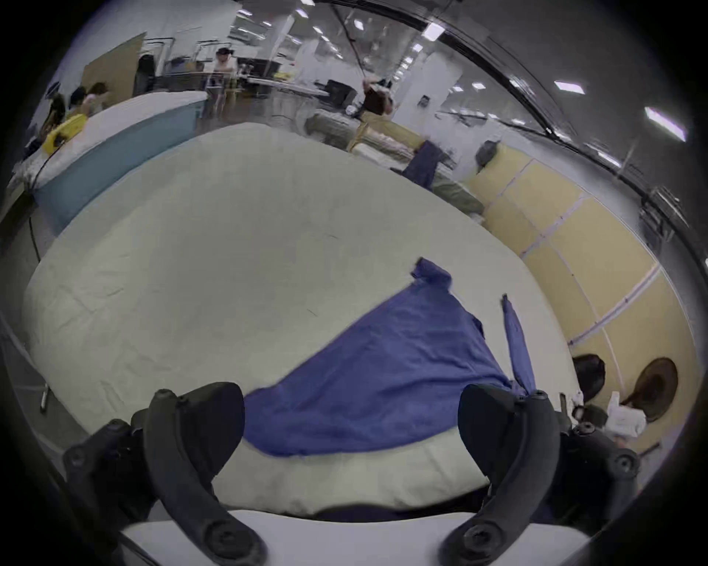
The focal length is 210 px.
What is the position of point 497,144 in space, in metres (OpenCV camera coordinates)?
(2.212, -2.162, 2.253)

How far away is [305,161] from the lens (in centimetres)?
62.7

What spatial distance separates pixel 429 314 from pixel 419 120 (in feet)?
22.11

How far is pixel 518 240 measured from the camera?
1672 mm

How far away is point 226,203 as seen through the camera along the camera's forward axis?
36.2cm

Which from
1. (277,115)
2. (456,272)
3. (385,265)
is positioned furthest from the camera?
(277,115)

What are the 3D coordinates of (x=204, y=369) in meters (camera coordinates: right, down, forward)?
(-0.176, 0.100, 0.193)

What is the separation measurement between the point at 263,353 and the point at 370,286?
8.82 inches

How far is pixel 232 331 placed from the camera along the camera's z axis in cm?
23.7

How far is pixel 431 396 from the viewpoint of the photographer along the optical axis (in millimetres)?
289

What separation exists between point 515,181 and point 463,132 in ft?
16.61

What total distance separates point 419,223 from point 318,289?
0.49 meters

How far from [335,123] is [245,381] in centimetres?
206.8

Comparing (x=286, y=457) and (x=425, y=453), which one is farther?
(x=425, y=453)

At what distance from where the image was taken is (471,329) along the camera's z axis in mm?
416

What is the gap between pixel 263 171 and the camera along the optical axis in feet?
1.62

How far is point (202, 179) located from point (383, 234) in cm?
47.8

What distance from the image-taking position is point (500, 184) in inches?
82.56

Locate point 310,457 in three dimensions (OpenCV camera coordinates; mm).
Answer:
(-50, 197, 182)

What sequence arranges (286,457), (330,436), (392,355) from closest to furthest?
(286,457), (330,436), (392,355)

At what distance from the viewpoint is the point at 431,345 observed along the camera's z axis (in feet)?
1.17

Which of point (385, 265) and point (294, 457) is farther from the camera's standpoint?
point (385, 265)

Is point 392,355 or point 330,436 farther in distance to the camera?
point 392,355
